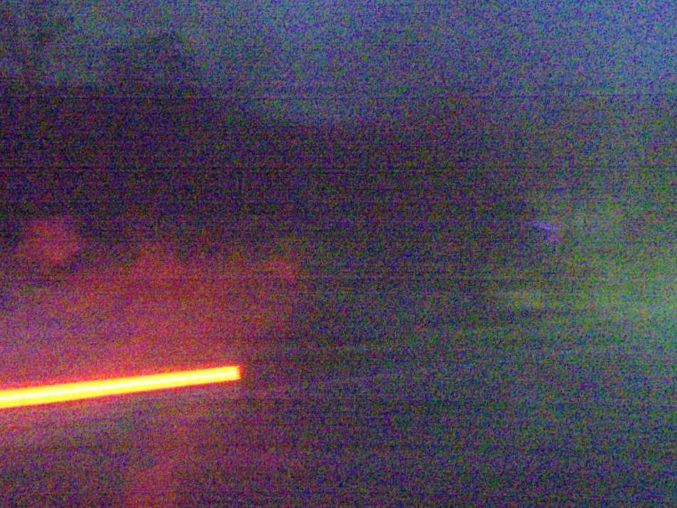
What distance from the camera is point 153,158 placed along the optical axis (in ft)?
35.9

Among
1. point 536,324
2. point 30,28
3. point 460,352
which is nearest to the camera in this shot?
point 460,352

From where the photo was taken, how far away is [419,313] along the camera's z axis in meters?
11.1

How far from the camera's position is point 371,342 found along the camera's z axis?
311 inches

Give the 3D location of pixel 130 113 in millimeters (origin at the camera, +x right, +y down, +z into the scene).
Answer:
(-3834, -2483, 12519)

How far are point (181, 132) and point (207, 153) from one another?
70 centimetres

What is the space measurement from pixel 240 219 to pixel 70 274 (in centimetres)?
878

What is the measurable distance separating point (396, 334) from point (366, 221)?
17.9 ft

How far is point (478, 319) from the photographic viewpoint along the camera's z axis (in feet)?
33.6

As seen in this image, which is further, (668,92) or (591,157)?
(668,92)

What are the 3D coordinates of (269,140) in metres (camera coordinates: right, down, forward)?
(-1.25, -1.95, 12.38)

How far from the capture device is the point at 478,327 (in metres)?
9.41

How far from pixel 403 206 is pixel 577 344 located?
6.13 m

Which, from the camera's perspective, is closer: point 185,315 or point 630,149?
point 185,315

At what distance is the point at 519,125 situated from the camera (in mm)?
16285

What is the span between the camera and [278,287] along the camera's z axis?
1060cm

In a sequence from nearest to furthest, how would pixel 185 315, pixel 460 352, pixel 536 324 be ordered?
pixel 185 315 < pixel 460 352 < pixel 536 324

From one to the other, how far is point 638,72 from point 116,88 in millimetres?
14317

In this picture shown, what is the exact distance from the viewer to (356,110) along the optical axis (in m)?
13.5

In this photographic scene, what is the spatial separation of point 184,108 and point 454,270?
5.68 metres

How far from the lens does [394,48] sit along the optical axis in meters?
14.2

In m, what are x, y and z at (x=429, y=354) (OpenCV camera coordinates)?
(0.88, 0.97, 7.27)

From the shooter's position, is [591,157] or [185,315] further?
[591,157]
